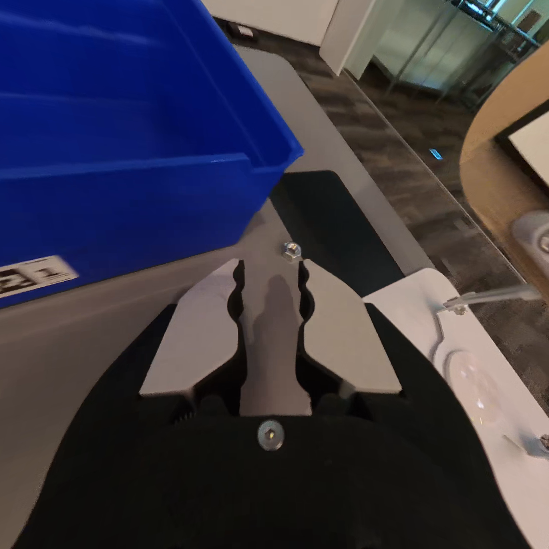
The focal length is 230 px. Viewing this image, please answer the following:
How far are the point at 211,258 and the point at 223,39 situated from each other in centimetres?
14.5

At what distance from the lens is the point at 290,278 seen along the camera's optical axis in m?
0.209

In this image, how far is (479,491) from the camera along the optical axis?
45 millimetres

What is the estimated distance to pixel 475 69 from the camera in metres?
3.625

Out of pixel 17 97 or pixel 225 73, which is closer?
pixel 225 73

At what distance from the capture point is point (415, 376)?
6.7 centimetres

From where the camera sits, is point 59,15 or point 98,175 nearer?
point 98,175

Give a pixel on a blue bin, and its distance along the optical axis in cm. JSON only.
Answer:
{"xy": [124, 196], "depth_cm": 9.2}

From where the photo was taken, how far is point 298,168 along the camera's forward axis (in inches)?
11.25

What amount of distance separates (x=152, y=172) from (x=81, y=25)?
8.10 inches

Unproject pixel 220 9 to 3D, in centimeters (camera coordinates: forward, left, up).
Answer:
(192.4, 45.3, 221.0)

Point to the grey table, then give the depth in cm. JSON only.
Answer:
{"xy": [89, 341], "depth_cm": 13.8}

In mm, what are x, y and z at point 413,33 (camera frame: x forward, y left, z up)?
(2856, -1725, 2990)

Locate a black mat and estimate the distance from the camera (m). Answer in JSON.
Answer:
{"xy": [329, 220], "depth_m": 0.263}

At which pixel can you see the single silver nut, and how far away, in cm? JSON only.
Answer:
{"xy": [292, 256], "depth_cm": 21.3}

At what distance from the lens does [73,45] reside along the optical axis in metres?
0.183

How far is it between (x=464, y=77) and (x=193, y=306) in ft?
18.985

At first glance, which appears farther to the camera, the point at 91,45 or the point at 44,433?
the point at 91,45

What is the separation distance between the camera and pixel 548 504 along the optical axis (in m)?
0.194

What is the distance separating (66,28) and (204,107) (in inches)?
4.58

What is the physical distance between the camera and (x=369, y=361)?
0.071 m
